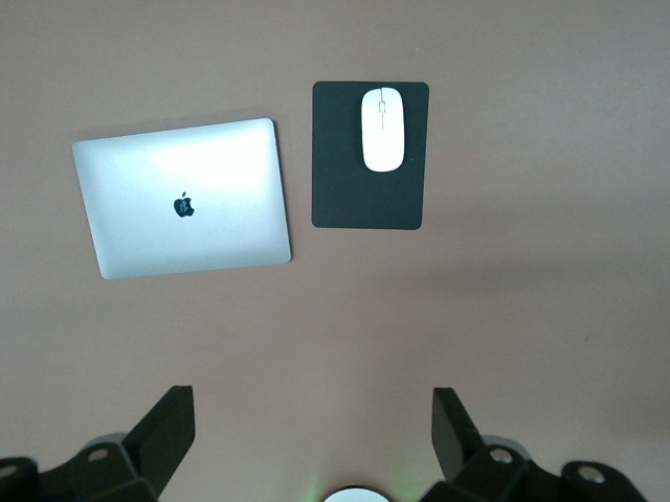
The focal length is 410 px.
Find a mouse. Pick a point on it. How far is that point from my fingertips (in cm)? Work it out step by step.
Where the fingertips would meet: at (312, 408), depth ≈ 16.4 cm
Mouse: at (382, 114), depth ≈ 55.7 cm
Ahead = object depth - fingertip depth = 55.7 - 16.4 = 39.3 cm
Right of the fingertips ≈ 7.1 cm
Down from the fingertips ≈ -25.6 cm
Distance = √(ahead² + right² + down²) = √(39.3² + 7.1² + (-25.6)²) = 47.4 cm
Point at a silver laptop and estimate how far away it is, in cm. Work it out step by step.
Pixel: (182, 199)
Opposite edges: (87, 214), (282, 189)
Apparent span = √((282 - 87)² + (214 - 189)²) = 197 px
Physical span ≈ 30.6 cm
Depth = focal length × physical span / apparent span = 410 × 30.6 / 197 = 63.7 cm
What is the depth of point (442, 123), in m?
0.578
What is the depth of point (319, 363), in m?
0.659
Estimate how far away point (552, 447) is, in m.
0.675
